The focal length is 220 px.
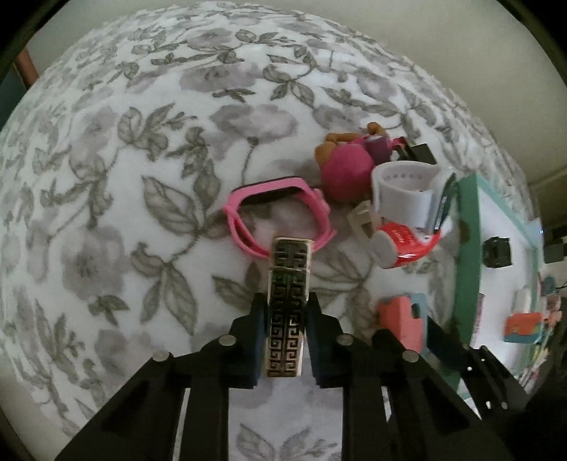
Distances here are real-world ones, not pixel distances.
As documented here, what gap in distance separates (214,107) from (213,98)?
0.041ft

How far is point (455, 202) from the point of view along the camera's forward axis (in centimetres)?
17.5

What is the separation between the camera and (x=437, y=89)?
0.227m

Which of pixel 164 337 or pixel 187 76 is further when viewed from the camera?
pixel 187 76

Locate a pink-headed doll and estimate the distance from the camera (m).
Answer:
(349, 167), 0.118 m

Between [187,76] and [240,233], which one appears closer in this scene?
[240,233]

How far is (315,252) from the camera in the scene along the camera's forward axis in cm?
13.8

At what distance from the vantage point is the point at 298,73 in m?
0.163

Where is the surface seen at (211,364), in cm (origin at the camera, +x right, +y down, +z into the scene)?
(-2.5, 4.2, 6.5)

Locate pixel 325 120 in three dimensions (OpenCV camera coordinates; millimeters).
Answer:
(36, -105, 162)

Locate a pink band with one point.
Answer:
(280, 216)

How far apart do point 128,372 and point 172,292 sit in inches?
2.79

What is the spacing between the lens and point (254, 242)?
121mm

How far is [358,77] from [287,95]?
0.100 metres

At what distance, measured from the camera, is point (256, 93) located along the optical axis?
156mm

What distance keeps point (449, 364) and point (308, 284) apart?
12.7cm

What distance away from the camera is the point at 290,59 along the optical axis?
0.173 metres

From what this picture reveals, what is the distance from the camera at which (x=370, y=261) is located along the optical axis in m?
0.144

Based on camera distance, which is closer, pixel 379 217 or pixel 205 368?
pixel 205 368
